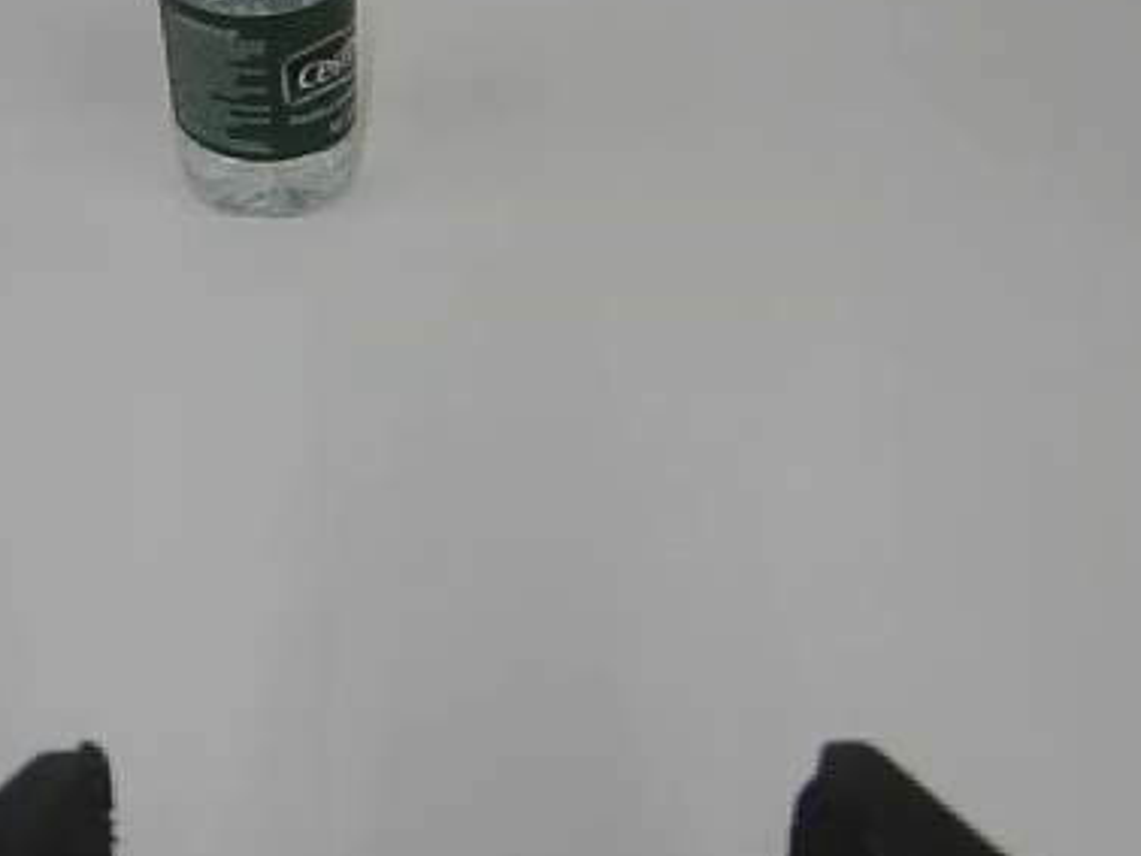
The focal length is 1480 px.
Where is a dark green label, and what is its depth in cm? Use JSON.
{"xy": [261, 83], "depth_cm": 44.4}
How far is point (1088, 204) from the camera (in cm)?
50.9
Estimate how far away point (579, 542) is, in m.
0.416
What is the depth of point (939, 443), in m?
0.443
